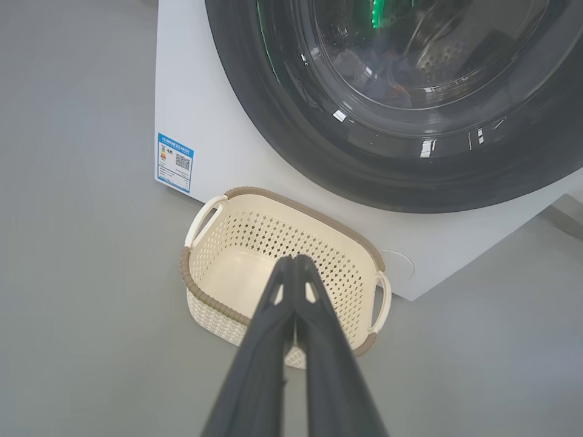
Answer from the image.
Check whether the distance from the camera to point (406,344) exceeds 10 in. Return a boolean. True
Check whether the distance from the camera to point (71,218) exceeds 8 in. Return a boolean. True
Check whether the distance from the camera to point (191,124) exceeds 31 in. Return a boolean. False
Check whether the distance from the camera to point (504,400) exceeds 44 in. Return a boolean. False
